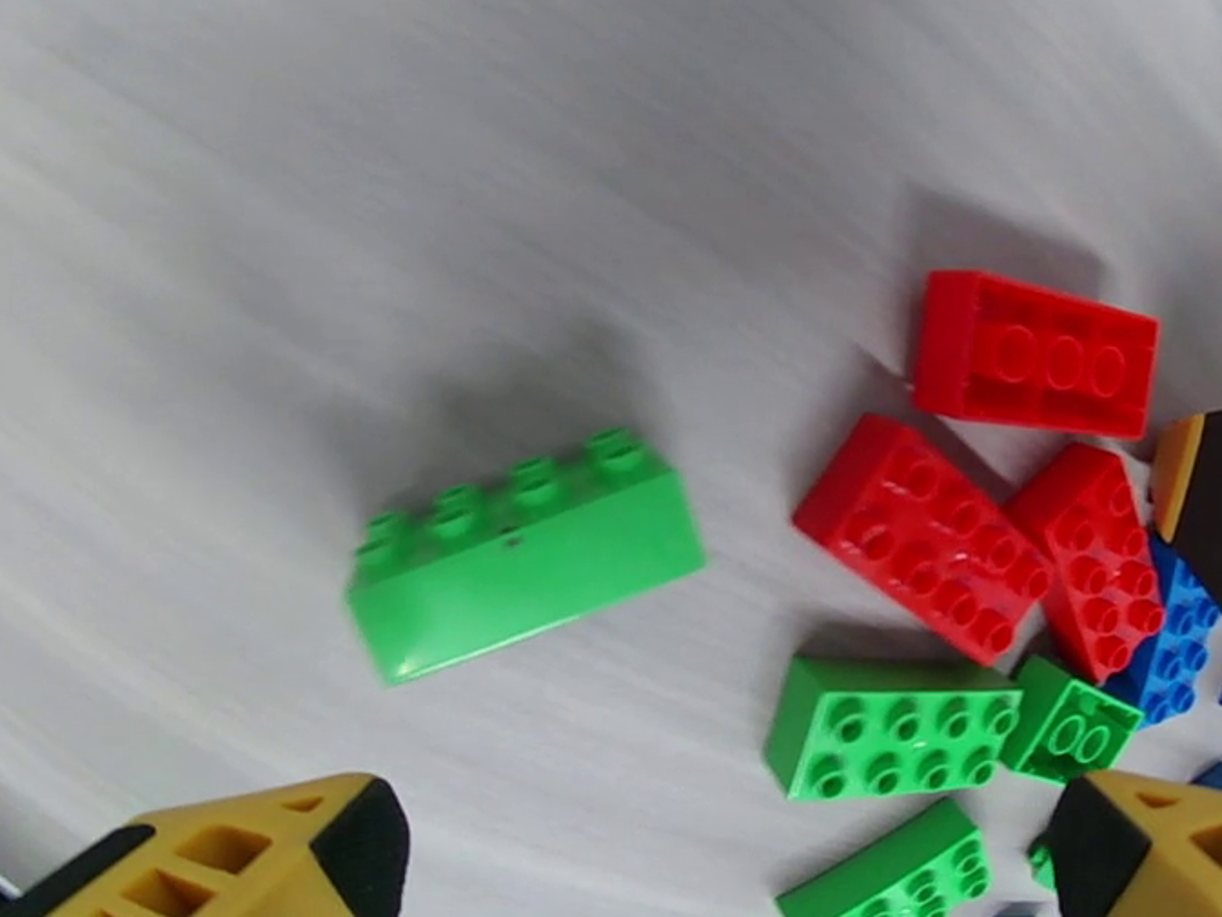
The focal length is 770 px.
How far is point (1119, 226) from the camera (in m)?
0.187
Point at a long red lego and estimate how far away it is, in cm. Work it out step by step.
Pixel: (890, 509)
Edges: (889, 595), (971, 484)
Apparent span = sqrt((971 - 889)**2 + (595 - 484)**2) = 138 px
Actual span ~ 3.1 cm
Distance from the camera = focal length * actual span / apparent span = 770 * 3.1 / 138 = 17.3 cm
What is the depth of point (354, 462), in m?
0.143
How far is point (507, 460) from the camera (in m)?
0.153
